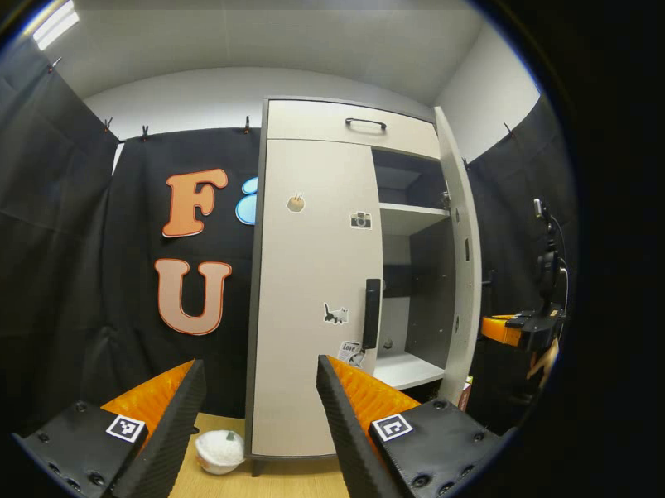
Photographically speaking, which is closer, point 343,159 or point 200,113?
point 343,159

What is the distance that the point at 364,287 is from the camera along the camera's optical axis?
1.684 ft

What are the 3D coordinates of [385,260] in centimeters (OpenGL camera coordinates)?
(17.4, -4.4, -84.8)

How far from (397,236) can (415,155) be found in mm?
333

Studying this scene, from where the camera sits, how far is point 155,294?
96.6cm

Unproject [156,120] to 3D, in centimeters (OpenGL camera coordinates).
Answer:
(-121.1, 110.4, -139.8)

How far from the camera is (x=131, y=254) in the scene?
3.243ft

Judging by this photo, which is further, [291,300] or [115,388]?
[115,388]

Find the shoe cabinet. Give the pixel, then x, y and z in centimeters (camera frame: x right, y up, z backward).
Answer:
(346, 122), at (5.4, 34.8, -58.3)

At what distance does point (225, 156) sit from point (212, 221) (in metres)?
0.372

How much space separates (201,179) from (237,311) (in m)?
0.704

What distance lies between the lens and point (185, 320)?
94.5cm

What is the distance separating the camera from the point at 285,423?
0.442m

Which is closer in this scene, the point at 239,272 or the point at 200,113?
the point at 239,272

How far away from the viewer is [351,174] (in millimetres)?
555

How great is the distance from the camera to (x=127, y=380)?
87.6cm

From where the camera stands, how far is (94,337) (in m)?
0.872

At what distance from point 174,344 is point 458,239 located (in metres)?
1.148

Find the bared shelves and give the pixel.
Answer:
[410, 208]
